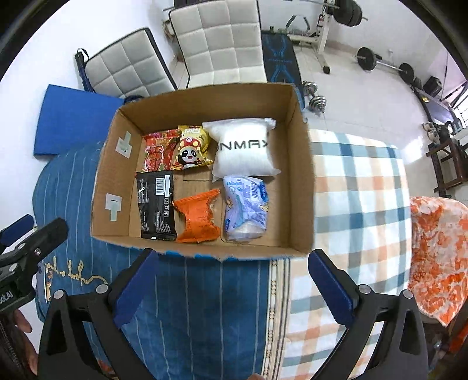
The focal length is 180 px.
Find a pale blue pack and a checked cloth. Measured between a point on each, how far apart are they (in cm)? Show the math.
Pale blue pack: pixel (245, 209), depth: about 25.8 cm
Checked cloth: pixel (359, 199), depth: about 28.5 cm
Gap across the image: about 22.7 cm
Depth gap = 28.5 - 25.8 = 2.7 cm
Distance = sqrt(gap across the image^2 + depth gap^2) = sqrt(22.7^2 + 2.7^2) = 22.9 cm
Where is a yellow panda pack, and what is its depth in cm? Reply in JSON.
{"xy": [192, 149], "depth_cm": 30.5}
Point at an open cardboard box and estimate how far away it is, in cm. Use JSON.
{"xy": [301, 190], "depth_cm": 24.1}
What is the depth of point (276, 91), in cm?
24.9
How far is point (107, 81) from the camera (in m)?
0.577
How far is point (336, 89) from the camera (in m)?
1.136
